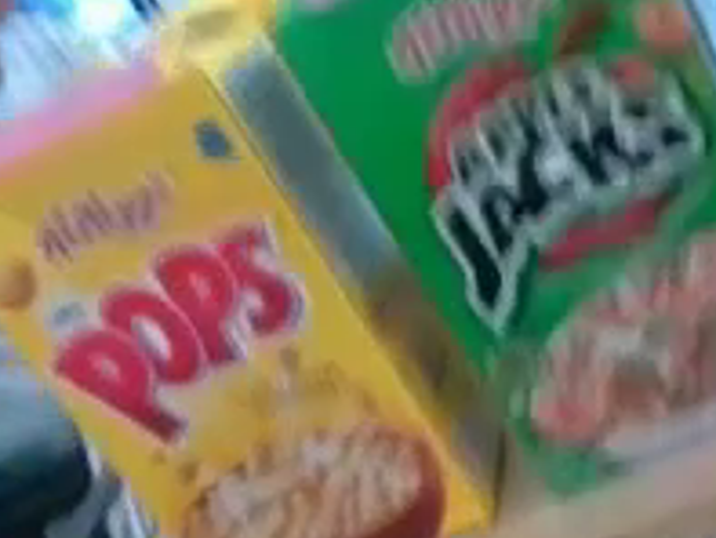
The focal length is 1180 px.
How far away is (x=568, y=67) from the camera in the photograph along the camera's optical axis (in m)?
0.225

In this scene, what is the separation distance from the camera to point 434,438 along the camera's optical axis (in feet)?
0.871

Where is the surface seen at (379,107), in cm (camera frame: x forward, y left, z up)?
(23.5, -0.5, 3.1)

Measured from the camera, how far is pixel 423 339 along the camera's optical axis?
0.280 meters

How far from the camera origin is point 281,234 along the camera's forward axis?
252 millimetres

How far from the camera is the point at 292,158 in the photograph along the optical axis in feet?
0.847

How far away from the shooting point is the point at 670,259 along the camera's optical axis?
0.237 m

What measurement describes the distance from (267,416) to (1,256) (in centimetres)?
6.3

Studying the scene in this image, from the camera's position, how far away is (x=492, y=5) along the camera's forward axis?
224 millimetres

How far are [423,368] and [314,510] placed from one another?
0.137 ft

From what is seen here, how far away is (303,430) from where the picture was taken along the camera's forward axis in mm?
270

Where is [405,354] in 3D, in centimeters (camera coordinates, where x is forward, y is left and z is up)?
(26.7, -1.1, -1.9)

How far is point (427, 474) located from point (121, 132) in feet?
0.318

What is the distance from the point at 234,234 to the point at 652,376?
9.2 centimetres

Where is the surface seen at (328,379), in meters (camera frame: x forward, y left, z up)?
(0.263, 0.005, -0.024)

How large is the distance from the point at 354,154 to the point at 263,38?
0.045 meters

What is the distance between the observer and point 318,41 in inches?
9.12
